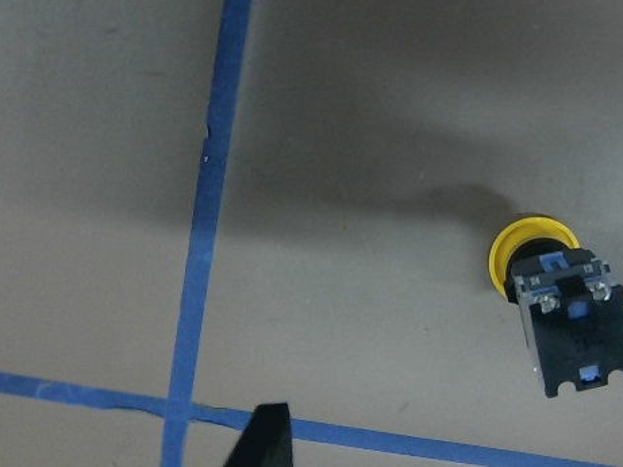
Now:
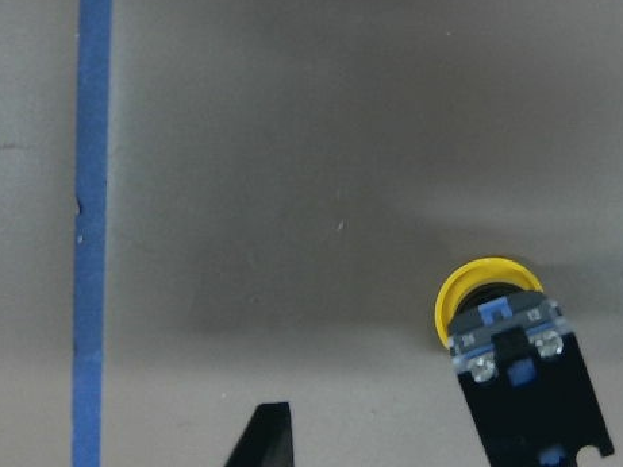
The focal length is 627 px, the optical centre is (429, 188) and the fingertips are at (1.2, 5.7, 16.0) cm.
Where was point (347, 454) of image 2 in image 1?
[400, 359]
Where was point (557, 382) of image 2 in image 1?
[602, 320]
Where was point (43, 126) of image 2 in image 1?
[187, 60]
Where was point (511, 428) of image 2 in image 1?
[562, 349]
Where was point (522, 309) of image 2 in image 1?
[578, 263]
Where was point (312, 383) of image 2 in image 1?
[380, 300]
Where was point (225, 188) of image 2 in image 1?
[330, 132]
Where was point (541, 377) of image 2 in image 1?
[592, 315]
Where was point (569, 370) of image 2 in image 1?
[614, 313]
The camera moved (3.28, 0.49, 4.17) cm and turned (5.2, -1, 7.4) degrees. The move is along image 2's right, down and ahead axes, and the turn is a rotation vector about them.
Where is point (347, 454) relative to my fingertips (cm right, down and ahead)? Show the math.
In image 1: (400, 359)
Lens distortion: small
Corrected for the turn = (400, 359) rotated by (-5.2, 1, -7.4) degrees = (437, 423)
Parallax in x = 437 − 347 = 90 px
Pixels from centre = 437 − 429 = 8 px
Depth = (focal length × move right − pixels from centre × move ahead) ÷ parallax = (627 × 3.28 − 8 × 4.17) ÷ 90 = (2056.56 − 33.36) ÷ 90 = 2023.2 ÷ 90 = 22.5 cm
Right of the camera = (x − centre x) × depth ÷ focal length = (347 − 429) × 22.5 ÷ 627 = -2.9 cm
Down from the camera = (y − centre y) × depth ÷ focal length = (454 − 188) × 22.5 ÷ 627 = 9.5 cm
Offset = (right, down, depth) − fingertips = (-2.9, 9.5, 22.5) − (1.2, 5.7, 16.0) = (-4.1, 3.8, 6.5) cm
Is that point where the fingertips would close? no
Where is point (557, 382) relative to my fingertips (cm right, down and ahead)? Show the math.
In image 1: (602, 320)
Lens distortion: small
Corrected for the turn = (602, 320) rotated by (-5.2, 1, -7.4) degrees = (638, 356)
Parallax in x = 638 − 557 = 81 px
Pixels from centre = 638 − 429 = 209 px
Depth = (focal length × move right − pixels from centre × move ahead) ÷ parallax = (627 × 3.28 − 209 × 4.17) ÷ 81 = (2056.56 − 871.53) ÷ 81 = 1185.03 ÷ 81 = 14.6 cm
Right of the camera = (x − centre x) × depth ÷ focal length = (557 − 429) × 14.6 ÷ 627 = 3.0 cm
Down from the camera = (y − centre y) × depth ÷ focal length = (382 − 188) × 14.6 ÷ 627 = 4.5 cm
Offset = (right, down, depth) − fingertips = (3.0, 4.5, 14.6) − (1.2, 5.7, 16.0) = (1.8, -1.2, -1.4) cm
Is that point where the fingertips would close? maybe
